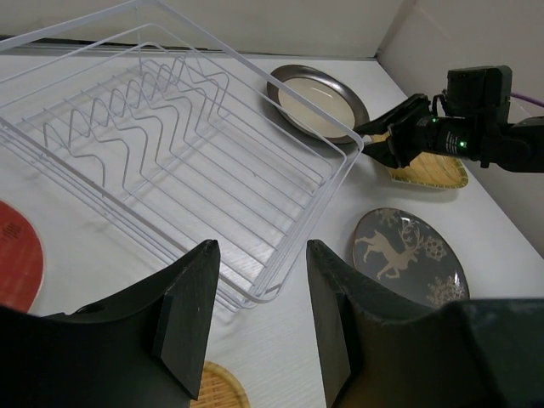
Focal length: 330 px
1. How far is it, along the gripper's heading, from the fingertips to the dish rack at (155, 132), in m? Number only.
0.335
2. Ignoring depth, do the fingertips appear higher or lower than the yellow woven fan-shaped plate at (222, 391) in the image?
higher
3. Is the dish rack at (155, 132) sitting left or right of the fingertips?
left
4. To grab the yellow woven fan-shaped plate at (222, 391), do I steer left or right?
left
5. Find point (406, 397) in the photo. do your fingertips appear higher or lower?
higher
